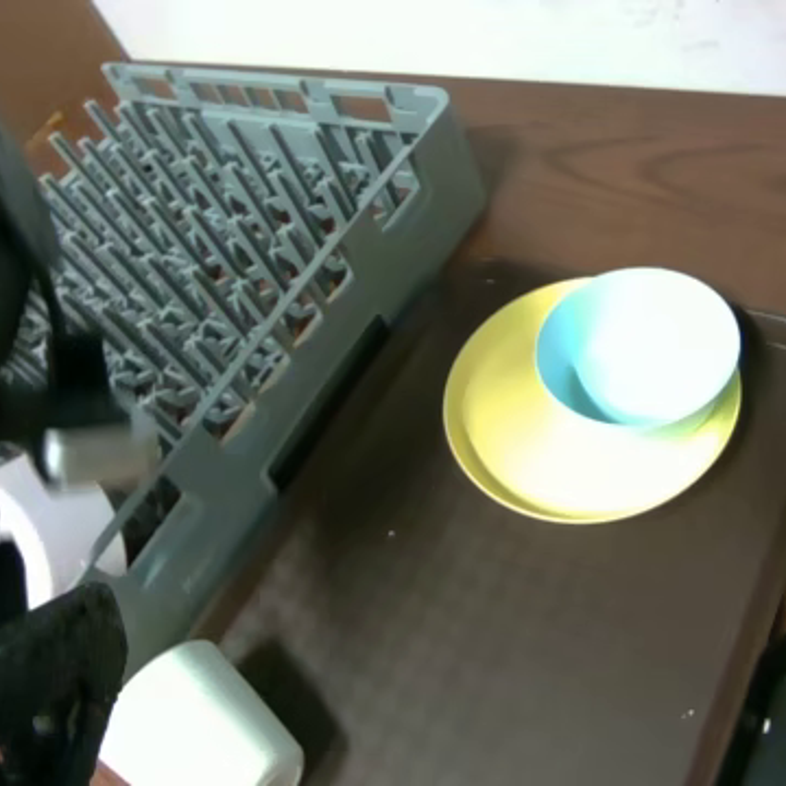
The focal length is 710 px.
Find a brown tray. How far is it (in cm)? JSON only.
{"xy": [477, 645], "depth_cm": 39.2}
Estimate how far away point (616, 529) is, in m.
0.41
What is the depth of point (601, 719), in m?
0.35
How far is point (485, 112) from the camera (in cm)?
68.5
